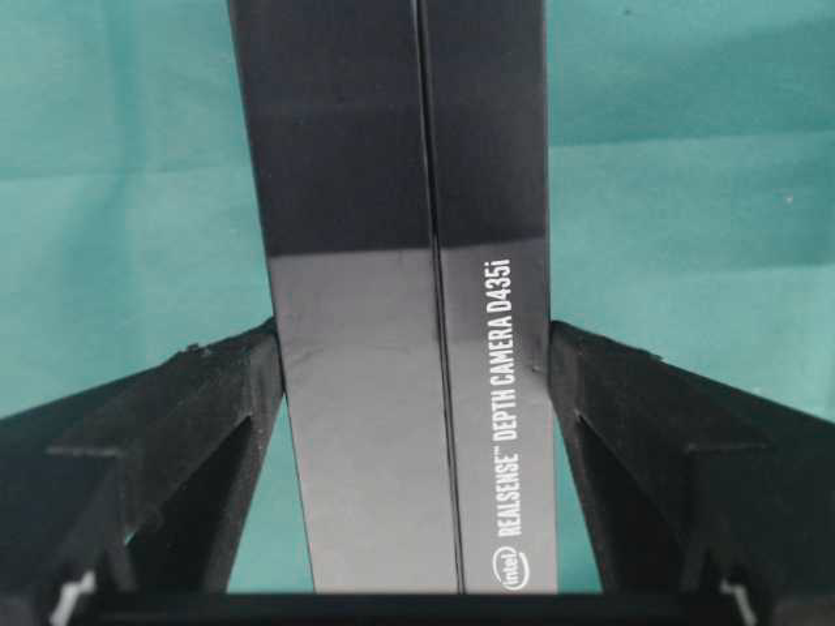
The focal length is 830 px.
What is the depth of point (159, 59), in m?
0.267
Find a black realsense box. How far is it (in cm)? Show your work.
Pixel: (395, 111)
Endpoints: (274, 299), (546, 292)
Size in the image = sqrt((546 - 274)^2 + (299 - 292)^2) = 272 px
Actual size ≈ 4.9 cm
Depth = focal length * actual size / size in the image = 830 * 4.9 / 272 = 15.0 cm
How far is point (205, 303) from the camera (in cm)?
30.4
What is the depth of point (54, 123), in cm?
27.3
